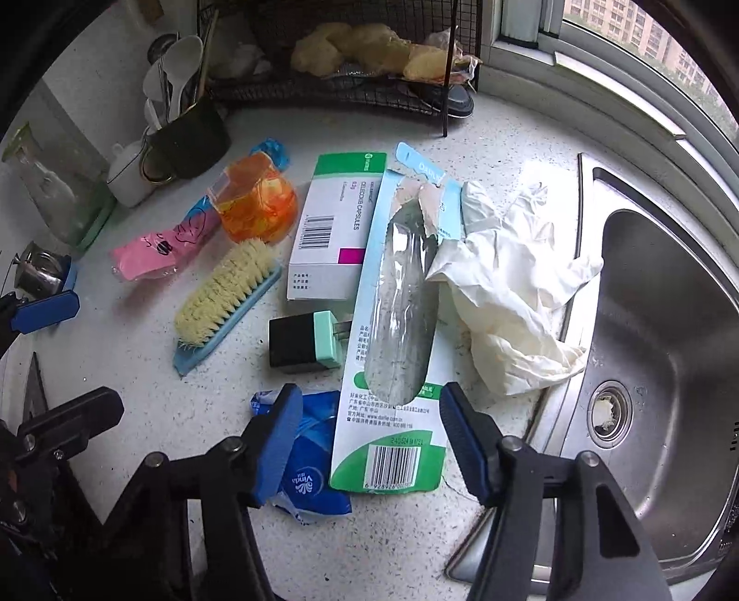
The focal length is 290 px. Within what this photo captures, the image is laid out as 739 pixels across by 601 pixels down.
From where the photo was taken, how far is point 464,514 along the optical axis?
13.2cm

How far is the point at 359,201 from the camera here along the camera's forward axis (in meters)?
0.185

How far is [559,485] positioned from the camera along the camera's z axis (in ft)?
0.189

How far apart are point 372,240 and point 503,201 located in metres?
0.128

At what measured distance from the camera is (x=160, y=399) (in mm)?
179

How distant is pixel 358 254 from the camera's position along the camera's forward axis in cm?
17.1

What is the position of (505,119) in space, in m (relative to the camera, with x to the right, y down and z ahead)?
(0.160, -0.232, 0.249)

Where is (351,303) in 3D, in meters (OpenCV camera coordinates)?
(-0.013, -0.007, 0.172)

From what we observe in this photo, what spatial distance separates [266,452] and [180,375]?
0.166m

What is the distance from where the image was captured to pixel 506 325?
0.445 feet

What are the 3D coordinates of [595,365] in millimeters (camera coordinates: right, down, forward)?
(162, 37, 154)

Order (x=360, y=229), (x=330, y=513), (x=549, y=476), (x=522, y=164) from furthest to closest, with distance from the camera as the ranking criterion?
1. (x=522, y=164)
2. (x=360, y=229)
3. (x=330, y=513)
4. (x=549, y=476)

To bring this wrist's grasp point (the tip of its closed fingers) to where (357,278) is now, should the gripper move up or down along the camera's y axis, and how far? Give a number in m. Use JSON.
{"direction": "up", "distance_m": 0.058}

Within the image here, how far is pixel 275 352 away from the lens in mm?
154

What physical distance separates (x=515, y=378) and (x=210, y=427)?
0.200 m

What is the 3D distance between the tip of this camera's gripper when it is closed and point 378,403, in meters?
0.013

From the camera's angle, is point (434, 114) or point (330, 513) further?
point (434, 114)

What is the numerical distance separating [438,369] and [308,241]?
0.116 m

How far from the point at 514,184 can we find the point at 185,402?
33.1 cm

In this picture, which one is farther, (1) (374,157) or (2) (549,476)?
(1) (374,157)

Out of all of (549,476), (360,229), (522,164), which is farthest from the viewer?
(522,164)

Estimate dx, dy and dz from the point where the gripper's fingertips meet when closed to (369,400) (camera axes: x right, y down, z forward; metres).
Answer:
(-0.002, 0.007, 0.010)

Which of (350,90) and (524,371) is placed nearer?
(524,371)

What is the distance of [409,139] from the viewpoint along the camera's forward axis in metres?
0.244

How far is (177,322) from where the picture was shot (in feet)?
0.552

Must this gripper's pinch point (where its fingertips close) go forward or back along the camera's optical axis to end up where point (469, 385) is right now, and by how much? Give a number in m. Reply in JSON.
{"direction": "forward", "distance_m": 0.031}

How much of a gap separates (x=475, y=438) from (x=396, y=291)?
112 millimetres
